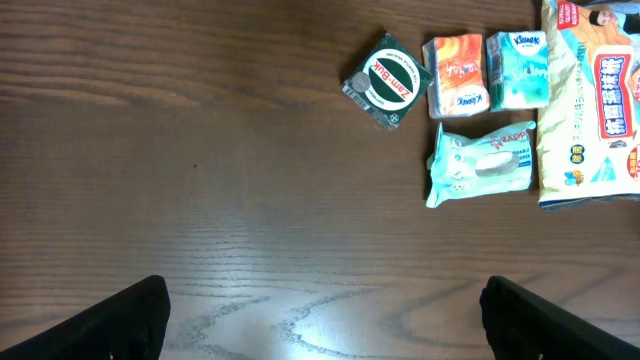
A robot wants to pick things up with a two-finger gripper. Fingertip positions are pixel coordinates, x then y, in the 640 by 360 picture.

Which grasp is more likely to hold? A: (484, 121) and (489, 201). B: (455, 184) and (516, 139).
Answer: A

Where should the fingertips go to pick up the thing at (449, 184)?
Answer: [[474, 122], [476, 204]]

